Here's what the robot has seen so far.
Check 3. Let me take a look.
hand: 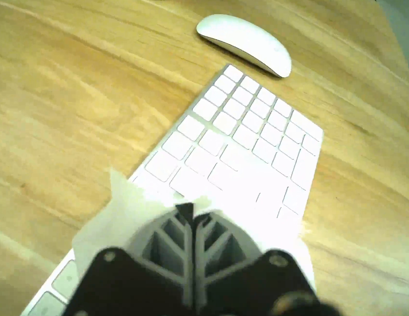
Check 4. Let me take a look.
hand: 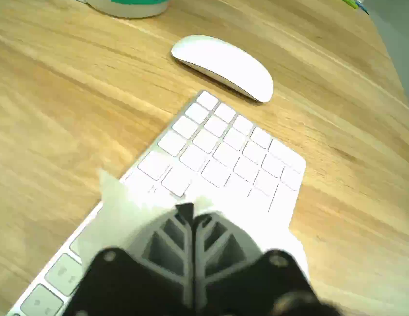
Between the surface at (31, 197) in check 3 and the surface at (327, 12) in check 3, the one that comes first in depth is the surface at (31, 197) in check 3.
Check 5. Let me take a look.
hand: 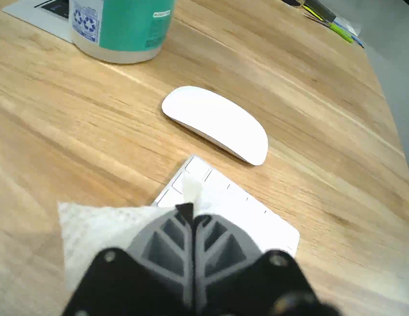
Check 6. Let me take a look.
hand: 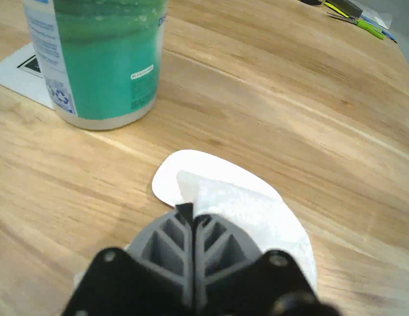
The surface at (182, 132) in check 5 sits 217 millimetres from the camera.
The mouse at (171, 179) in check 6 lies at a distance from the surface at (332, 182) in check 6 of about 165 millimetres.
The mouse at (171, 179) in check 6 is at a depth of 186 millimetres.
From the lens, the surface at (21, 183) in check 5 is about 141 millimetres away.
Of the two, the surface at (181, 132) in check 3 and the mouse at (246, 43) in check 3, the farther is the mouse at (246, 43) in check 3.
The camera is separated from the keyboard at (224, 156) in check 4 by 180 millimetres.
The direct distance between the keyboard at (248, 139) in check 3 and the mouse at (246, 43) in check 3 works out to 112 millimetres.
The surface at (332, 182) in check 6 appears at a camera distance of 238 millimetres.
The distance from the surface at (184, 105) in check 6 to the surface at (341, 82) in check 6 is 271 millimetres.
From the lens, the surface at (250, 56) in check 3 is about 230 millimetres away.
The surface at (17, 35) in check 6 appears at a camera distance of 269 millimetres.
